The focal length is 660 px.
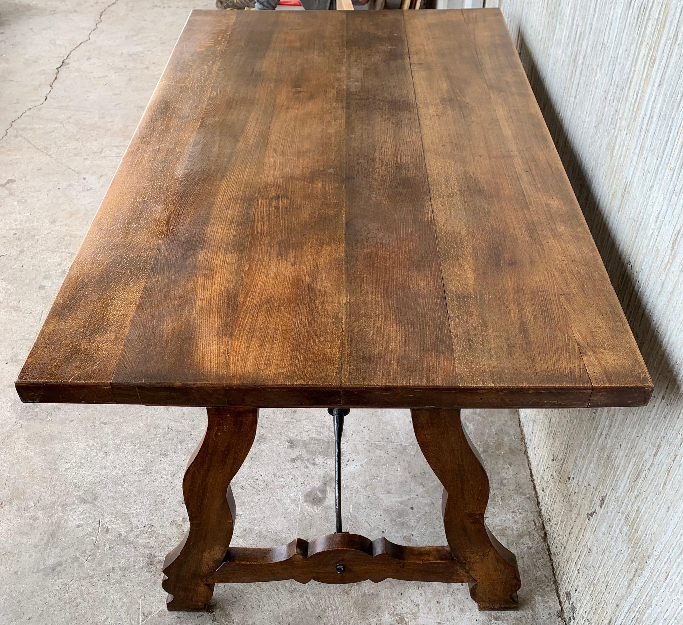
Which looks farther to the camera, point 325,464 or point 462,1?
point 462,1

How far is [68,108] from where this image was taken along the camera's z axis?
3.31 m

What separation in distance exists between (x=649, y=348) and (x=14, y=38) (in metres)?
4.26

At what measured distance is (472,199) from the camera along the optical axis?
122 cm

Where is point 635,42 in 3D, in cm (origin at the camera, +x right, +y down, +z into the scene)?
(49, -45, 110)

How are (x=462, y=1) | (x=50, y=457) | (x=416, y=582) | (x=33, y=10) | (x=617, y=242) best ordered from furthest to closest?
(x=33, y=10) → (x=462, y=1) → (x=50, y=457) → (x=416, y=582) → (x=617, y=242)

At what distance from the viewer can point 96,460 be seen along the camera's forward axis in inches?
68.1

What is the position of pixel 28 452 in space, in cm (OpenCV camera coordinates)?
(-83, 37, 175)

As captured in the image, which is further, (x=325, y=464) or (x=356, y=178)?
(x=325, y=464)

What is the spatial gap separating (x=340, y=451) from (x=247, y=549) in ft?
1.02

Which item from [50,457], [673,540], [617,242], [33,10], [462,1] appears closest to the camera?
[673,540]

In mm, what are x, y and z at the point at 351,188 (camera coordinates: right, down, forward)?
(20, -236, 1253)

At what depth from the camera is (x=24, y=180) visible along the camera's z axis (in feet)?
9.17

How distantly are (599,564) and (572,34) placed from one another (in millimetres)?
1098

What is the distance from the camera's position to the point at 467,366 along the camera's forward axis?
90 centimetres

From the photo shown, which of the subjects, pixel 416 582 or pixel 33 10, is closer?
pixel 416 582

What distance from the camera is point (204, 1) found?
4.65m

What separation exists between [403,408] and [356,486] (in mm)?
799

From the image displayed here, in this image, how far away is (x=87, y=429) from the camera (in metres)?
1.82

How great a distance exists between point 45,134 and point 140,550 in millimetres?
2293

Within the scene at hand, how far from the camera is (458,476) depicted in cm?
117

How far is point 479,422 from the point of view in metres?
1.81

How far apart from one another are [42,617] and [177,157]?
1.01m
